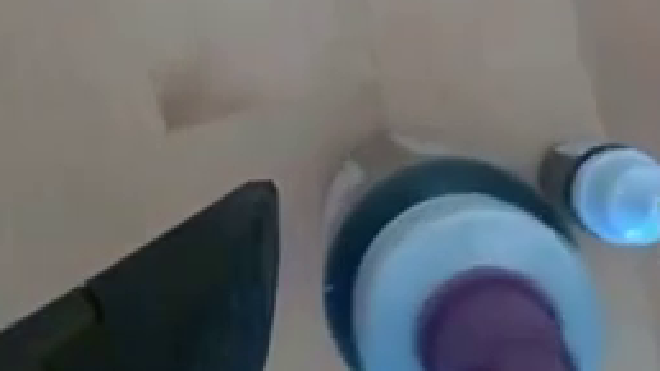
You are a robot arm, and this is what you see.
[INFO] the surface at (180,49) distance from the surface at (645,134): 4.2in
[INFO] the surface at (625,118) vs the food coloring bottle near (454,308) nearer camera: The food coloring bottle near (454,308)
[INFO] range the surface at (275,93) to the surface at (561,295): 3.9in
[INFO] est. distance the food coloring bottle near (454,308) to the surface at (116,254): 4.3in
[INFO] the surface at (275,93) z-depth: 7.2in
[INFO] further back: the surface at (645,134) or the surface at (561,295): The surface at (645,134)
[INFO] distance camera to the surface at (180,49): 7.1in
